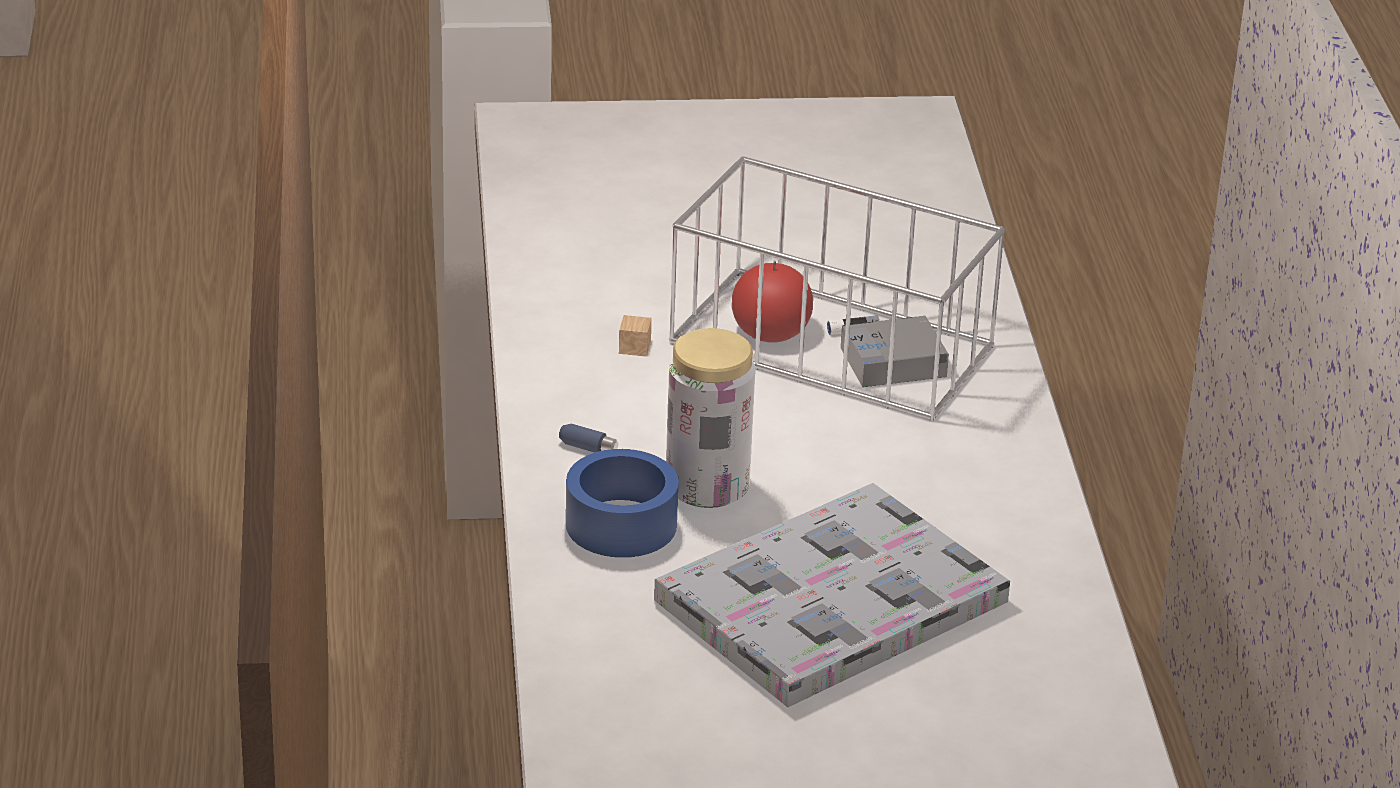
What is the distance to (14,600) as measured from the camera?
4.114 metres

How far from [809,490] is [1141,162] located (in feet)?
7.324

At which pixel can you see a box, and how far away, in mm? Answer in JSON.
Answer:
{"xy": [830, 593], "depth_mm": 2852}

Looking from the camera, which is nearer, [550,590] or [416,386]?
[550,590]

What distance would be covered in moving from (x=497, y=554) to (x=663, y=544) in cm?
130.8

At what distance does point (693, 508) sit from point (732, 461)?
0.200 ft

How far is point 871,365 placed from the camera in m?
3.155

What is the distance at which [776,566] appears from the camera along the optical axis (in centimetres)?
288.2

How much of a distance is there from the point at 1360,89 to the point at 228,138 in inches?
91.19

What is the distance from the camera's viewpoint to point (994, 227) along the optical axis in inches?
124.48

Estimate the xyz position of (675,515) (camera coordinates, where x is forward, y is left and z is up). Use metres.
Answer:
(2.947, 0.022, -0.107)

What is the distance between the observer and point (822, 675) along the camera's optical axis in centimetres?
276.8

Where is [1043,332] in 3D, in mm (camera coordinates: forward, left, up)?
(4711, -486, 87)

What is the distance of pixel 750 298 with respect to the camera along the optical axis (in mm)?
3188

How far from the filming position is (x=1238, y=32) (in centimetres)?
551.0

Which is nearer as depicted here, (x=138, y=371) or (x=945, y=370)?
(x=945, y=370)

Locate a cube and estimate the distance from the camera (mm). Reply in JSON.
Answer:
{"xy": [635, 335], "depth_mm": 3189}

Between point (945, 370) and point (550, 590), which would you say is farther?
point (945, 370)

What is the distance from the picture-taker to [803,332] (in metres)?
3.139
